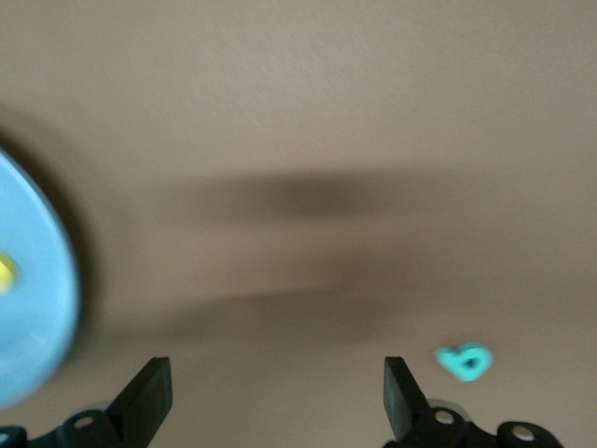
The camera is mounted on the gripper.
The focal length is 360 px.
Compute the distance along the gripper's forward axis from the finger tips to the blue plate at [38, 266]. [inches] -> The blue plate: 2.5 inches.
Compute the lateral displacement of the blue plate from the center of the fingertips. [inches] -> 6.1 inches to the left to line up with the blue plate.
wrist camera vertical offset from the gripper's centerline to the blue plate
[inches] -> Roughly 1.3 inches up.
